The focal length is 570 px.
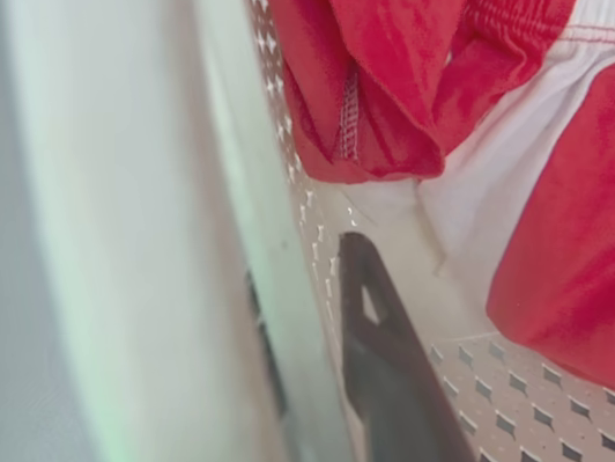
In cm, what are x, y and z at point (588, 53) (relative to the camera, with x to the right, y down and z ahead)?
(8.3, -5.3, 16.2)

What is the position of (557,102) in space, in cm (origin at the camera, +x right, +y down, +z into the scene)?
(7.8, -4.0, 17.2)

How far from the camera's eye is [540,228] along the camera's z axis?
0.624ft

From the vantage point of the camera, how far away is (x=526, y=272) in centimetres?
19.9

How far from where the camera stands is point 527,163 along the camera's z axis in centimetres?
18.5

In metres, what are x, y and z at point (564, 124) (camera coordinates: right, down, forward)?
(0.082, -0.034, 0.175)

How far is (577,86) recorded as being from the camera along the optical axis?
168mm

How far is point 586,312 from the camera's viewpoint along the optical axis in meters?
0.199

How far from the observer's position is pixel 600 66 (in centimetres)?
16.4

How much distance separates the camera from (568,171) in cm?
18.2

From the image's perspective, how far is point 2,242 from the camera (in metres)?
0.432

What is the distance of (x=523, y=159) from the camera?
0.609ft
